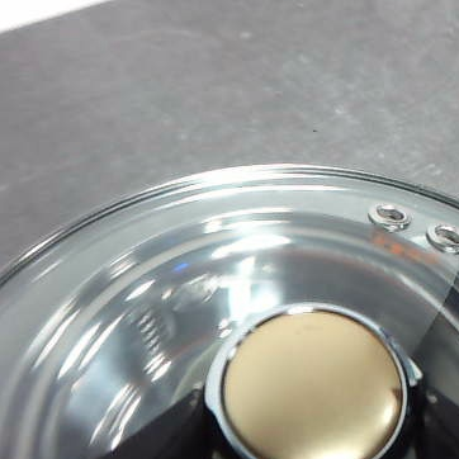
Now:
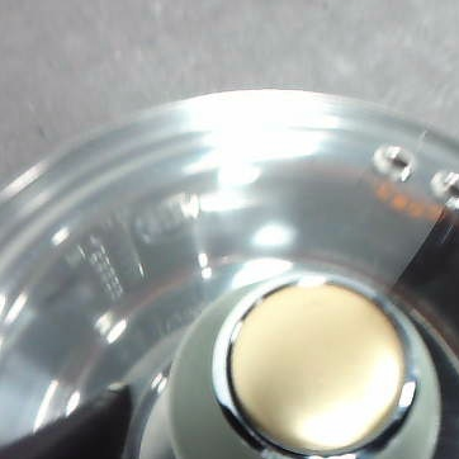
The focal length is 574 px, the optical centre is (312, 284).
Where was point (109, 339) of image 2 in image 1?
[154, 373]
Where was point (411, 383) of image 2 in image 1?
moved
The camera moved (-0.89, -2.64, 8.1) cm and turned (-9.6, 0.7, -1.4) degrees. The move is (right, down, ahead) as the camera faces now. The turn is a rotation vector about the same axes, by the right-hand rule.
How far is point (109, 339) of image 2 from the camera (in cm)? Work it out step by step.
Match in image 1: (154, 373)
Lens distortion: small
Without the rotation = (154, 373) rotated by (9.6, -0.7, 1.4) degrees = (147, 272)
Parallax in y = 272 - 339 = -67 px
Pixels from centre = 272 - 284 = -12 px
Depth = (focal length * move down - pixels from centre * move ahead) / parallax = (574 * (-2.64) - (-12) * 8.1) / (-67) = (-1515.36 - (-97.2)) / (-67) = -1418.16 / (-67) = 21.2 cm
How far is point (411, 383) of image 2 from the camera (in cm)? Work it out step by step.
Match in image 1: it moved, so can't triangulate
Estimated depth: about 12.9 cm
